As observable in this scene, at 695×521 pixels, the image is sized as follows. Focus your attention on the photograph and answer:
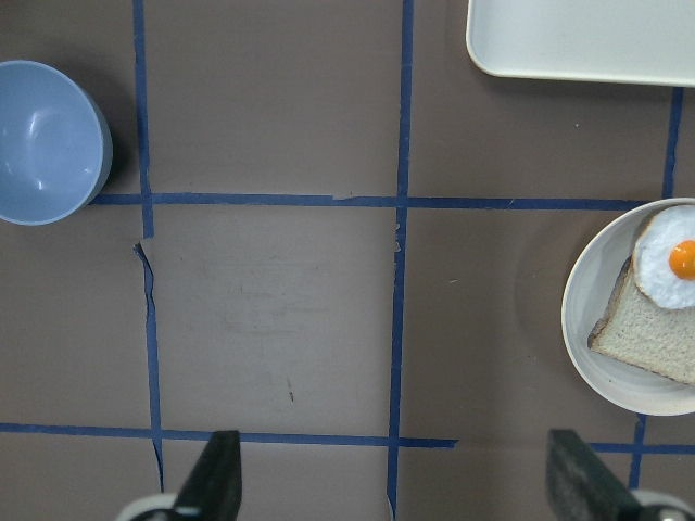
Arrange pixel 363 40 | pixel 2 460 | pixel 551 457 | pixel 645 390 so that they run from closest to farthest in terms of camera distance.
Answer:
pixel 551 457 → pixel 363 40 → pixel 645 390 → pixel 2 460

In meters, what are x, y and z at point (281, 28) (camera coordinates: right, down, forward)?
(-0.061, -0.208, 0.447)

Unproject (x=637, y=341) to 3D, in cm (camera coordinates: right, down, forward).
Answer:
(26.4, 7.2, 46.1)

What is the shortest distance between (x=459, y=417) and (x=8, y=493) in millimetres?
480

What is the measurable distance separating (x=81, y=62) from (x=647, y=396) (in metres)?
0.611

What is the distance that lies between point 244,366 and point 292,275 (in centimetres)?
10.4

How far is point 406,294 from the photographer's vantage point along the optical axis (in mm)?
481

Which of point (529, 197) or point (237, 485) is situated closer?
point (237, 485)

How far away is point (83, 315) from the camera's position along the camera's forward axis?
0.495 m

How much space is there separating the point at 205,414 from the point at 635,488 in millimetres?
438

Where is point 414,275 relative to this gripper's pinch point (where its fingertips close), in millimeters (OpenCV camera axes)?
(48, -46, 318)

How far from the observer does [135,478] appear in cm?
52.0

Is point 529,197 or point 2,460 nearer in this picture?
point 529,197

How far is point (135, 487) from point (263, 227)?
0.306m

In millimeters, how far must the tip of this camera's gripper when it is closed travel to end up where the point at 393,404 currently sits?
349

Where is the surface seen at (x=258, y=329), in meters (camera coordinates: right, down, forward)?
(-0.089, 0.065, 0.491)

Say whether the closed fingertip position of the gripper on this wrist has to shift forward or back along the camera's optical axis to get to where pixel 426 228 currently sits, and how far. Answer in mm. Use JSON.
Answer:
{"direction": "forward", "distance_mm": 310}

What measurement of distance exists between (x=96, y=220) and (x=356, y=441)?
0.332 metres

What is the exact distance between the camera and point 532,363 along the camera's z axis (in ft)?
1.598

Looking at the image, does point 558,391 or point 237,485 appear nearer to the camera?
point 237,485

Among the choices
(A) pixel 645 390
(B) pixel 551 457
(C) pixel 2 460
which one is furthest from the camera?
(C) pixel 2 460

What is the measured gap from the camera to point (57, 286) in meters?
0.491

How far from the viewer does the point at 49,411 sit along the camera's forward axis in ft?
1.679

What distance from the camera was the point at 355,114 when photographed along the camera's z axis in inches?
17.98

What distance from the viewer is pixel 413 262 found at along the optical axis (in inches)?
18.73

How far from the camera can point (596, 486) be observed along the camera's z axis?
115 millimetres

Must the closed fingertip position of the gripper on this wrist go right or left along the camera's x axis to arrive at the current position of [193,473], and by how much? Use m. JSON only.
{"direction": "left", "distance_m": 0.050}
